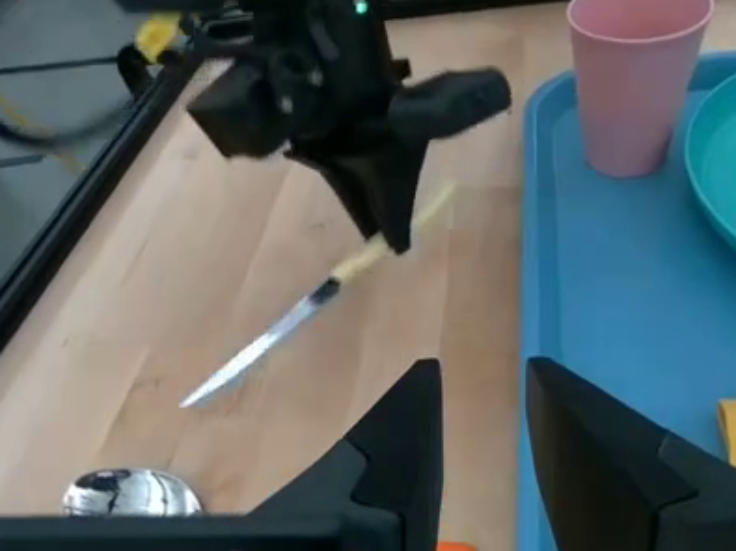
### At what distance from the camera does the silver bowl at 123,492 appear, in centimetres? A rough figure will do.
32 centimetres

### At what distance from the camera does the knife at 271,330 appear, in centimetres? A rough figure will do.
40 centimetres

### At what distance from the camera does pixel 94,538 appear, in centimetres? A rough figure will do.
4 centimetres

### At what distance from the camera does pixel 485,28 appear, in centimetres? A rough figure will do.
62 centimetres

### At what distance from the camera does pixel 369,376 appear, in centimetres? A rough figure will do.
36 centimetres

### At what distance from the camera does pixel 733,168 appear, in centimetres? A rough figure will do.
38 centimetres

